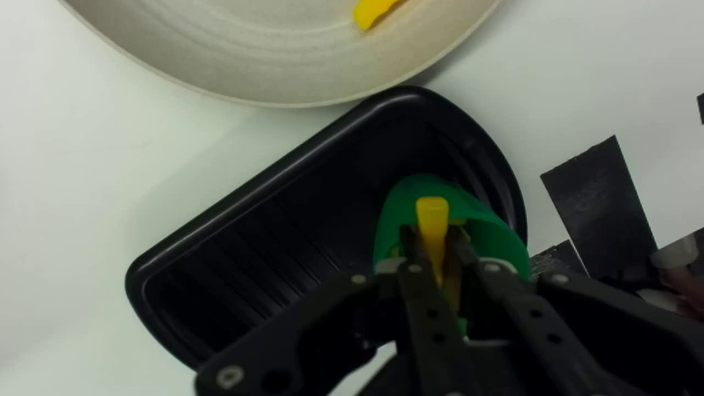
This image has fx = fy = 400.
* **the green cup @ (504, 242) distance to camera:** 21 cm
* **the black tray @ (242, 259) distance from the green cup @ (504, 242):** 17 cm
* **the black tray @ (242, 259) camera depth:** 28 cm
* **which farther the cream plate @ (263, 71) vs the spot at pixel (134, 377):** the spot at pixel (134, 377)
